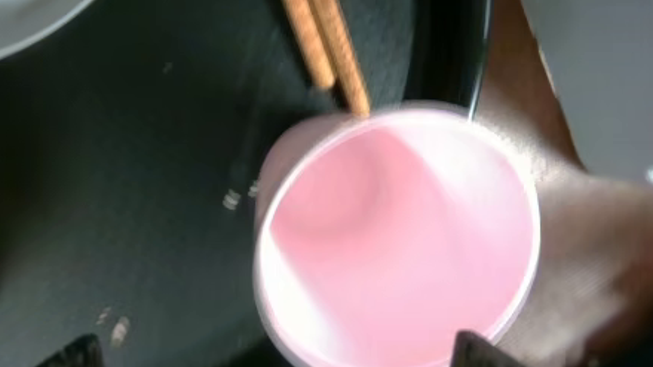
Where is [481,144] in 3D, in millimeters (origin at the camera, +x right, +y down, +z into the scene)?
(43, -11, 140)

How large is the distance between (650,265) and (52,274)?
301mm

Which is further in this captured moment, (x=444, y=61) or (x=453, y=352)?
(x=444, y=61)

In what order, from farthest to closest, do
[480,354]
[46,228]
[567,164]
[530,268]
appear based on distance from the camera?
[567,164] > [46,228] > [530,268] > [480,354]

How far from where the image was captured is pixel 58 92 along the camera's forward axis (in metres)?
0.178

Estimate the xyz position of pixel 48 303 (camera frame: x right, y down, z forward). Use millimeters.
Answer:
(-118, 51, 194)

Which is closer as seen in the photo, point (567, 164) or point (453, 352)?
point (453, 352)

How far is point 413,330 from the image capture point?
14.6cm

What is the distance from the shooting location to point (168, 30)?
0.183 metres

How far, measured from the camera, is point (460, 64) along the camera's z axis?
204mm

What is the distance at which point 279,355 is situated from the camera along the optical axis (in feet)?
0.713

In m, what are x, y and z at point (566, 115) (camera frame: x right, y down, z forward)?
(0.111, -0.032, 0.234)

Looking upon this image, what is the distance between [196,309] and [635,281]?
0.234m

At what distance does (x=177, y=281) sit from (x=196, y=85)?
8.5 centimetres

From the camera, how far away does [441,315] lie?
146mm

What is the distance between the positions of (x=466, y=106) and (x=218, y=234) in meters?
0.118

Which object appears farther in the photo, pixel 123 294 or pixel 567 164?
pixel 567 164

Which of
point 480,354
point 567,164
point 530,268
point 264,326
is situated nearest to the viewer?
point 480,354

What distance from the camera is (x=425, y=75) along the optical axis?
211 mm

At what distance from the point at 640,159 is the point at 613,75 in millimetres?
40

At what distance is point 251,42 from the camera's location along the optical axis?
19.2 cm

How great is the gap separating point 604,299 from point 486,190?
17.2 cm

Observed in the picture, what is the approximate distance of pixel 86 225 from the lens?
0.191 meters
